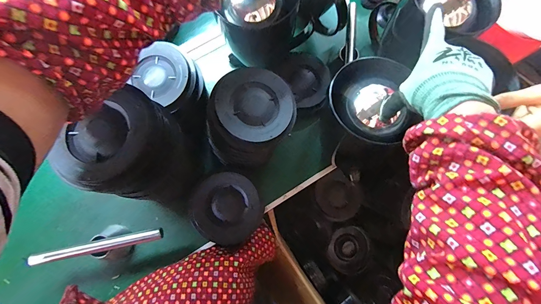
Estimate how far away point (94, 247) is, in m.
0.44
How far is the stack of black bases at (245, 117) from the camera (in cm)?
46.2
